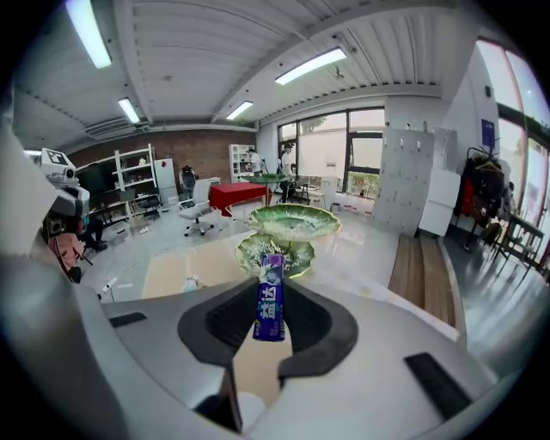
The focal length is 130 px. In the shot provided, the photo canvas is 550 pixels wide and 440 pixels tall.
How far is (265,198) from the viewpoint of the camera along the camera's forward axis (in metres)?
1.797

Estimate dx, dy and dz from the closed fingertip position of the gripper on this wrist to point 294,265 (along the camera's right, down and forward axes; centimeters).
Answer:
(6.9, 8.7, 25.2)

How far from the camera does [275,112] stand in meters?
3.673

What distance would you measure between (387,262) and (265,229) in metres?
1.932

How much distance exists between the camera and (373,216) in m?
2.183

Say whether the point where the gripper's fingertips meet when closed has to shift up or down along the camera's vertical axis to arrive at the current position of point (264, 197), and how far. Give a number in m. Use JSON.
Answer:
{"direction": "up", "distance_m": 0.326}

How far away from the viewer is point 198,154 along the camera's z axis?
386.0 cm

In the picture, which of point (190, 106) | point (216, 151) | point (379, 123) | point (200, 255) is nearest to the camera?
point (200, 255)

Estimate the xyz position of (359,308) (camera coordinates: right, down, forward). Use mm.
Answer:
(206, 217, 237)

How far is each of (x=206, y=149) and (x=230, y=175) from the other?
4.354ft

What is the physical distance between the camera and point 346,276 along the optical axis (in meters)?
0.337

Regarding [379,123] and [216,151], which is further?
[216,151]

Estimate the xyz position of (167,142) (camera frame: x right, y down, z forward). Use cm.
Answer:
(-335.0, -238.2, 312.7)

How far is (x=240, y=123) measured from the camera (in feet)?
14.036

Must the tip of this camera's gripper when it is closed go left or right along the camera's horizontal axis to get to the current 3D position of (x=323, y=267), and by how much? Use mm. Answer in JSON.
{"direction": "right", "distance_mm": 167}

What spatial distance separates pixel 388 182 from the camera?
5.989 feet

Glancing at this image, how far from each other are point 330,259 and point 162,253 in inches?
85.82

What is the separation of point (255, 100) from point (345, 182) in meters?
3.263

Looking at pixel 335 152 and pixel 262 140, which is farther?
pixel 262 140

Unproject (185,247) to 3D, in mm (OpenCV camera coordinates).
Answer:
(-1334, 458, 1751)

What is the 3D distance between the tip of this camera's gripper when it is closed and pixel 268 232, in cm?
12.3

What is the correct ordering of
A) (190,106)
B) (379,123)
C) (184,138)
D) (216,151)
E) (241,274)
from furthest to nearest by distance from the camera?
(216,151)
(184,138)
(190,106)
(379,123)
(241,274)

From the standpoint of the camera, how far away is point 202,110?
2.939 m

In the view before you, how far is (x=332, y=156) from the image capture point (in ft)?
8.994

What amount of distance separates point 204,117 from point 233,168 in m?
2.115

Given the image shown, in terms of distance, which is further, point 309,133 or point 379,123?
point 309,133

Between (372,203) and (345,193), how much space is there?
73.8 cm
